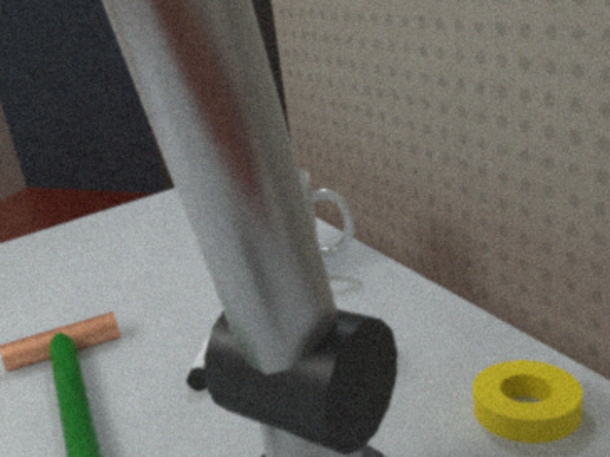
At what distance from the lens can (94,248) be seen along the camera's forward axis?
2.912 ft

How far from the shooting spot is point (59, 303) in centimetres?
76.0

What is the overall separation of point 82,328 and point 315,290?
0.375m

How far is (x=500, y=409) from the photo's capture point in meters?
0.501

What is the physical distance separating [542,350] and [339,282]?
20.5cm

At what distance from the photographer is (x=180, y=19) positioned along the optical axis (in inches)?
10.53

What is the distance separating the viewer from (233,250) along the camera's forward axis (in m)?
0.324

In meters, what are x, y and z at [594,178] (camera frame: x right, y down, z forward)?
(0.231, -0.039, 0.655)

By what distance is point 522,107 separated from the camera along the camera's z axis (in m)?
0.702

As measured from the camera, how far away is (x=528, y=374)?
0.532 metres

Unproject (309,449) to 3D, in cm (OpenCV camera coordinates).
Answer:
(0.2, 11.7, 38.7)

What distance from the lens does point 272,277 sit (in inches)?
13.08
